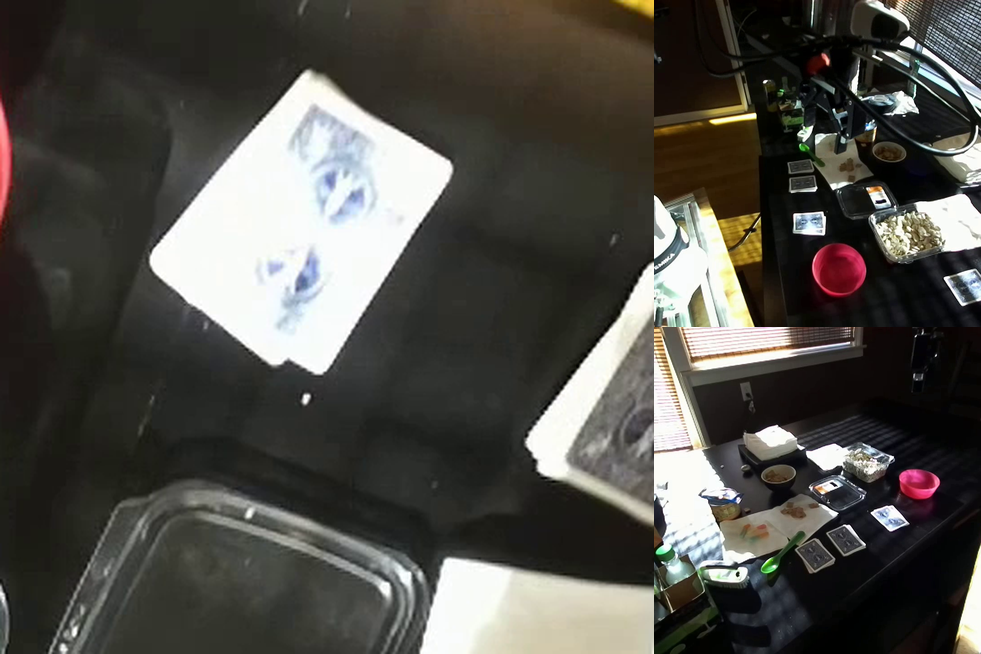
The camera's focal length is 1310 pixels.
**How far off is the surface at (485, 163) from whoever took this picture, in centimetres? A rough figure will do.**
51 cm

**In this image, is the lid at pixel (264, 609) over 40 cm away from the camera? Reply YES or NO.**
YES

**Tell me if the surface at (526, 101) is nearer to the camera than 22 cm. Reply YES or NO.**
NO

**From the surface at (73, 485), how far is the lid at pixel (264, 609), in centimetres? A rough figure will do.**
9 cm

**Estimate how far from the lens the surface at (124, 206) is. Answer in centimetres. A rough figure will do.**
48 cm

